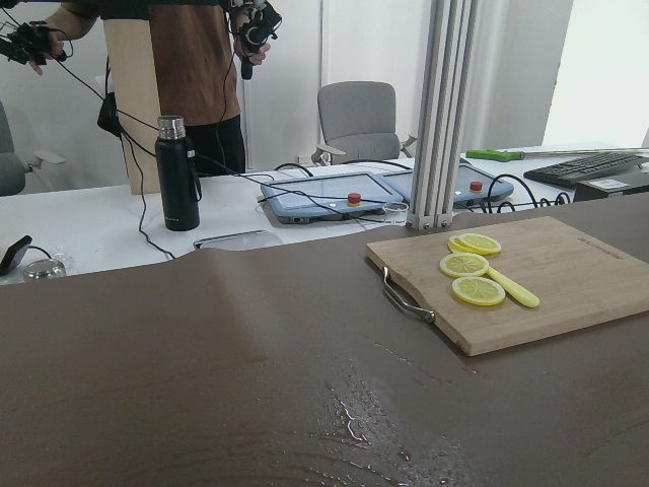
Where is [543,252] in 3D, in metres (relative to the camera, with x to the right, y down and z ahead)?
(0.295, 0.008, 0.638)

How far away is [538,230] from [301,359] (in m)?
0.443

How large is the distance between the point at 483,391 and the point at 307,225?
2.065 ft

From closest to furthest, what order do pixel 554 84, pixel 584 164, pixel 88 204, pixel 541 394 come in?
pixel 541 394 → pixel 88 204 → pixel 584 164 → pixel 554 84

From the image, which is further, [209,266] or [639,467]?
[209,266]

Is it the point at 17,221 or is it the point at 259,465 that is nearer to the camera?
the point at 259,465

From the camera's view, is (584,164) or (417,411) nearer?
(417,411)

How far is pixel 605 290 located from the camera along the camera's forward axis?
0.552 meters

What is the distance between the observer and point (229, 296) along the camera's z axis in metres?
0.555

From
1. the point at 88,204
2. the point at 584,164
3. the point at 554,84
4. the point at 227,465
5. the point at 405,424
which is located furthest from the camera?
the point at 554,84

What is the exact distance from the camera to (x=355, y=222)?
3.337ft

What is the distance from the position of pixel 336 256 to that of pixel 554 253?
0.969 ft

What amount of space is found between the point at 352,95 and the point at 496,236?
1.709m

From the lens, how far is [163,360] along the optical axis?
17.82 inches

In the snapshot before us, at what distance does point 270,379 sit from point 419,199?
0.385 meters

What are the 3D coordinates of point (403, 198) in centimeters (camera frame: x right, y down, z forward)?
(17.9, -11.0, 108.0)

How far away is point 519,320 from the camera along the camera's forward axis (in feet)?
1.618

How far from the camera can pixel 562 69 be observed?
2.279 m

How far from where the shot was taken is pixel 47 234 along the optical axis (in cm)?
94.7

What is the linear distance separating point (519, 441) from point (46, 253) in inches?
31.97

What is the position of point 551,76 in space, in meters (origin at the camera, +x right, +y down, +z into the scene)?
(1.120, -0.840, 2.333)

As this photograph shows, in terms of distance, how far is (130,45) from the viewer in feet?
3.384

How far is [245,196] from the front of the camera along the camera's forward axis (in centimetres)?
116.4
